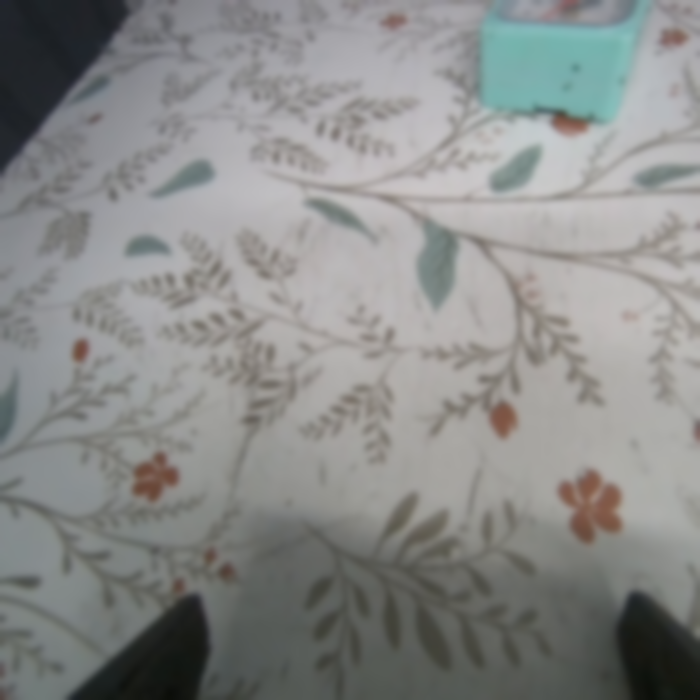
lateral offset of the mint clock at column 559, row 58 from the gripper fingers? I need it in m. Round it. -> 0.06 to the right
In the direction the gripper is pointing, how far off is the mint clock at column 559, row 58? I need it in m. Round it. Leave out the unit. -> 0.13
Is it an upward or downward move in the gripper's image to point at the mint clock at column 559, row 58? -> up
